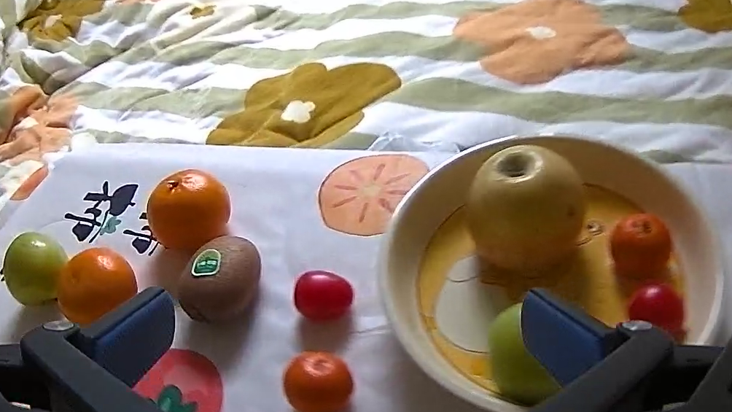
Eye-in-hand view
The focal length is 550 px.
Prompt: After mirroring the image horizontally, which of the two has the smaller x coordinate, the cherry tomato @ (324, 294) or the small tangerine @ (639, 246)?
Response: the small tangerine

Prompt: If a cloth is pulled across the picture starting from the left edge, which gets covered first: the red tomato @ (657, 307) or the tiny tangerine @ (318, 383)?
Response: the tiny tangerine

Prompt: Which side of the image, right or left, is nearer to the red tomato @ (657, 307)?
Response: right

